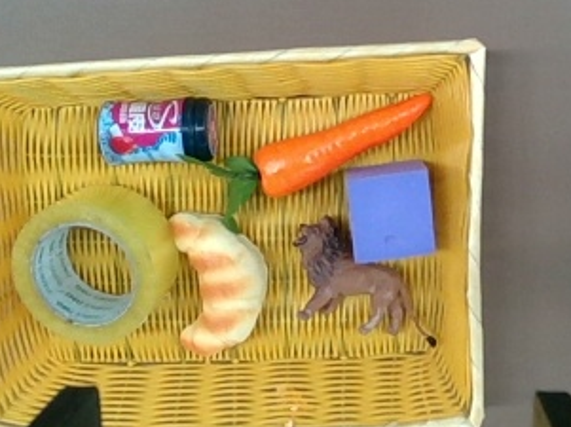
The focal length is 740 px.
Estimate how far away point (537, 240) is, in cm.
59.6
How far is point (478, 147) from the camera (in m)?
0.52
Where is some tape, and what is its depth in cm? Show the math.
Position in the image: (88, 314)
Edges: (38, 319), (152, 205)
Apparent span = sqrt((152 - 38)^2 + (319 - 205)^2) = 161 px
Actual span: about 11.9 cm
Depth = focal length * actual span / apparent span = 740 * 11.9 / 161 = 54.7 cm
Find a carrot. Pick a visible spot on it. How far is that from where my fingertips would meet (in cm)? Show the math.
Where the fingertips would meet: pixel (324, 408), depth: about 16.4 cm
Carrot: pixel (289, 166), depth: about 54.3 cm
Forward = object depth - fingertip depth = 54.3 - 16.4 = 37.9 cm
Right of the fingertips: about -5.1 cm
Down from the fingertips: about -4.2 cm
Total distance = sqrt(forward^2 + right^2 + down^2) = sqrt(37.9^2 + (-5.1)^2 + (-4.2)^2) = 38.5 cm
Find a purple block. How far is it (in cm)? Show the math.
Position in the image: (387, 194)
Edges: (385, 165), (396, 259)
Apparent span = sqrt((396 - 385)^2 + (259 - 165)^2) = 95 px
Actual span: about 6.9 cm
Depth = focal length * actual span / apparent span = 740 * 6.9 / 95 = 53.7 cm
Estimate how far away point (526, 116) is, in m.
0.58
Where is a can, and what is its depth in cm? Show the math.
Position in the image: (137, 129)
Edges: (97, 133), (217, 129)
Apparent span = sqrt((217 - 97)^2 + (133 - 129)^2) = 120 px
Actual span: about 8.6 cm
Depth = focal length * actual span / apparent span = 740 * 8.6 / 120 = 53.0 cm
